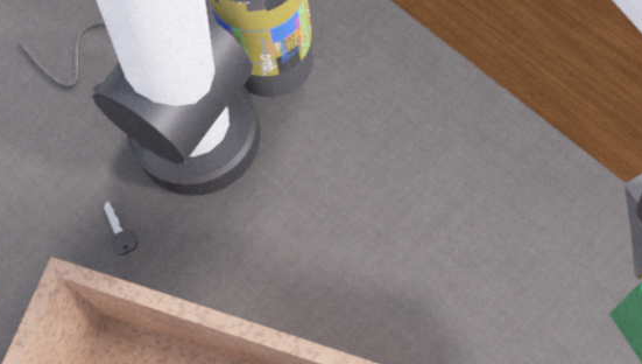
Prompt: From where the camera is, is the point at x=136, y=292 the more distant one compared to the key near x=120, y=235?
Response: no

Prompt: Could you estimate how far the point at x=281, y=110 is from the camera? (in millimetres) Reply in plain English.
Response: The camera sees the point at x=281, y=110 at a depth of 782 millimetres.

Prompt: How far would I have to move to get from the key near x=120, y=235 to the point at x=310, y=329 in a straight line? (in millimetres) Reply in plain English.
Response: Straight-line distance, the key near x=120, y=235 to the point at x=310, y=329: 179 millimetres.

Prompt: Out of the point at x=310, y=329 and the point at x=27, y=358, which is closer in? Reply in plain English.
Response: Between the point at x=310, y=329 and the point at x=27, y=358, the one more in the foreground is the point at x=27, y=358.

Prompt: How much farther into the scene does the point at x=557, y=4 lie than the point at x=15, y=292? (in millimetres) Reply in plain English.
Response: With the point at x=15, y=292 set to zero depth, the point at x=557, y=4 sits at 257 millimetres.

